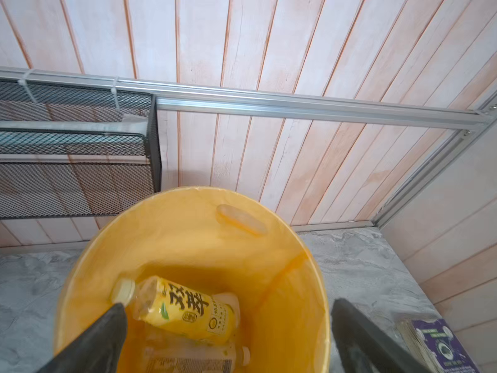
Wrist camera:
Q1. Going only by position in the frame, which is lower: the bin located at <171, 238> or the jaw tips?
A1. the jaw tips

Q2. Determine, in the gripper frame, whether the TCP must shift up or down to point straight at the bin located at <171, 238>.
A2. down

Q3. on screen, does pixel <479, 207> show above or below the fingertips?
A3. above

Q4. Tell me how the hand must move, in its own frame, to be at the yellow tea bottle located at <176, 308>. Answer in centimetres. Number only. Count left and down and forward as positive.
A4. [6.6, 16.1, 12.0]

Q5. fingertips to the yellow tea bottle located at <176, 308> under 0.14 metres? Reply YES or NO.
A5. NO

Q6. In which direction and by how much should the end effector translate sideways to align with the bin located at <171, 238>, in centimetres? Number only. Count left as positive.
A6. 9.1

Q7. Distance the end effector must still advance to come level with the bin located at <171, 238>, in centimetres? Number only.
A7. 21.8

